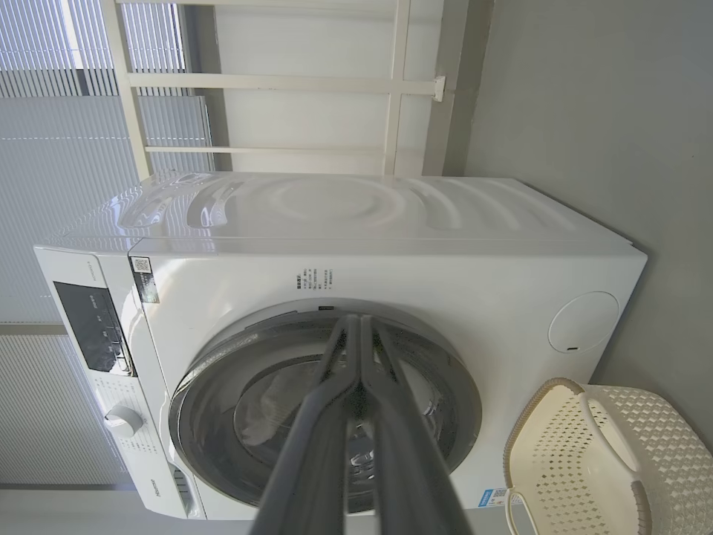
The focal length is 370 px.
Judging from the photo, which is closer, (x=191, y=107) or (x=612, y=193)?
(x=612, y=193)

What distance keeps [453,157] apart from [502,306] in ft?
2.434

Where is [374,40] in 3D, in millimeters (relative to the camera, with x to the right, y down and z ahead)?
(54, -651, 1031)

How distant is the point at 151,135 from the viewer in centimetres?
104.1

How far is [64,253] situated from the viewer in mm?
417

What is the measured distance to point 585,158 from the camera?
2.039 ft

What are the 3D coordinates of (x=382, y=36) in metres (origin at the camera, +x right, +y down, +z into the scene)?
(0.077, -0.662, 1.028)

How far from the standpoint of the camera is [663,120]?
0.465 m

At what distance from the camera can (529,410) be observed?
56.0cm

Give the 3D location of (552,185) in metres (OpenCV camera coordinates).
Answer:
(0.382, -0.160, 0.709)

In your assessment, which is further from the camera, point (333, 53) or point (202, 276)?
point (333, 53)

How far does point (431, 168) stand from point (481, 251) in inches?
30.22

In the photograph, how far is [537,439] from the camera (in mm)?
595

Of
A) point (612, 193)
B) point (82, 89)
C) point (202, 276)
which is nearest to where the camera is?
point (202, 276)

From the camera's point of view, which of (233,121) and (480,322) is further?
(233,121)

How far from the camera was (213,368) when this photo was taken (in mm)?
450

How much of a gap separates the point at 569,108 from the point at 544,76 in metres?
0.127

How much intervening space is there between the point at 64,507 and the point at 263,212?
1.966 meters

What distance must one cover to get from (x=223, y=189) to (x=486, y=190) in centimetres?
46.8

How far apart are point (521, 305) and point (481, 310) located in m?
0.054

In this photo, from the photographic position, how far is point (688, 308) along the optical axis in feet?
1.436

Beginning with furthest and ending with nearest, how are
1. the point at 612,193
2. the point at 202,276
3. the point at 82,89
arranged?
the point at 82,89 → the point at 612,193 → the point at 202,276

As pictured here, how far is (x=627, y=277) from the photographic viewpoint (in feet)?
1.567
